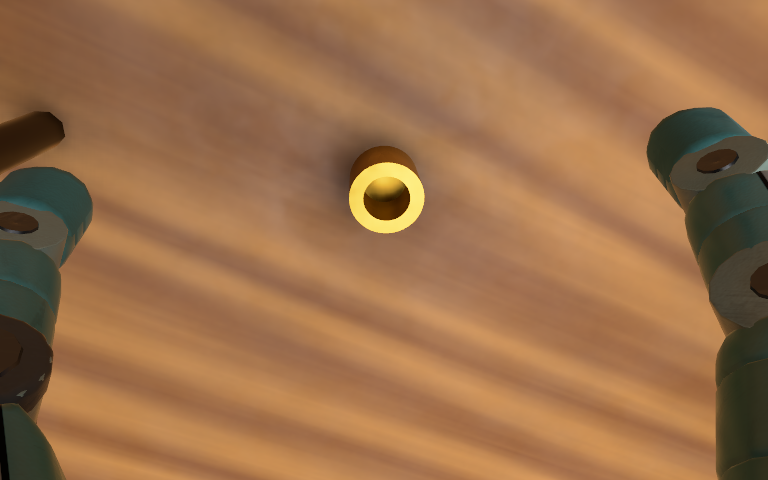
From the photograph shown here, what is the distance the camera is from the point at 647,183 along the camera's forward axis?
24.8 centimetres

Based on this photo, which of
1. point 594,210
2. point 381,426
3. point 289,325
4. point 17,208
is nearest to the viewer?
point 17,208

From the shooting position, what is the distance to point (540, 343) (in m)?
0.287

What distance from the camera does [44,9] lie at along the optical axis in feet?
0.664

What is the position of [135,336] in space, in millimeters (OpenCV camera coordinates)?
(-132, 51, 271)

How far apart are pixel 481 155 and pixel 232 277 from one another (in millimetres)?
137

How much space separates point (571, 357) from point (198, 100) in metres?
0.238

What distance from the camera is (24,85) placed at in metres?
0.214

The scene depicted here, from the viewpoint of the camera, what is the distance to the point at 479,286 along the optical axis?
10.57 inches

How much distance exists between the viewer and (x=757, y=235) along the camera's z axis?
75 mm

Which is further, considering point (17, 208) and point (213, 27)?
point (213, 27)

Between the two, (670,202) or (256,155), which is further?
(670,202)

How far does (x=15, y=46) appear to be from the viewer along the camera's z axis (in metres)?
0.208

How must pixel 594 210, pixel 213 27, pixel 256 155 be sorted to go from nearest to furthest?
pixel 213 27 → pixel 256 155 → pixel 594 210

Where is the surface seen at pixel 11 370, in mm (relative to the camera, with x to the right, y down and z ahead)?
(-48, 17, 65)

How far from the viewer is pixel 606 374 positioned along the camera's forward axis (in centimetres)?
29.9

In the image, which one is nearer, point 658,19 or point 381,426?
point 658,19

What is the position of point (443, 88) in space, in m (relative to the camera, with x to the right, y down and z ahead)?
(0.026, -0.066, 0.224)

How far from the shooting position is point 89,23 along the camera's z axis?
0.205 metres

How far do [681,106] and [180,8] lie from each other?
0.221 metres

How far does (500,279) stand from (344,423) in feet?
0.421

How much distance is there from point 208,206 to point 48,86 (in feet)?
0.264

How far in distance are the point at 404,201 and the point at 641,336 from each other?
0.165m
